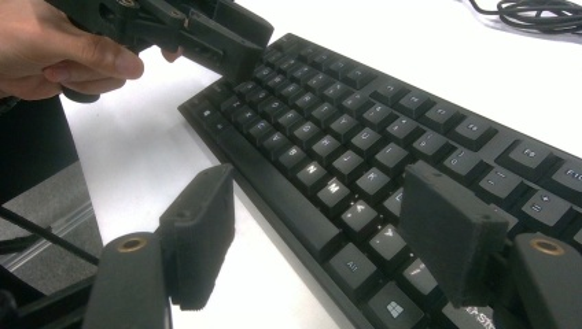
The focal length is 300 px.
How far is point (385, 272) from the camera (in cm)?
13.1
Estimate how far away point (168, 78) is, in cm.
32.4
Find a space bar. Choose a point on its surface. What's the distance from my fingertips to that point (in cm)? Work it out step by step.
Where the fingertips would meet: at (314, 181), depth ≈ 11.2 cm
Space bar: at (312, 228), depth ≈ 15.0 cm
Ahead = object depth − fingertip depth = 15.0 − 11.2 = 3.8 cm
Right of the fingertips ≈ 0.2 cm
Down from the fingertips ≈ 2.5 cm
Straight-line distance = √(ahead² + right² + down²) = √(3.8² + 0.2² + 2.5²) = 4.6 cm
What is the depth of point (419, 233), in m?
0.086
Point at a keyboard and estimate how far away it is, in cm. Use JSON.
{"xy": [321, 126], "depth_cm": 19.4}
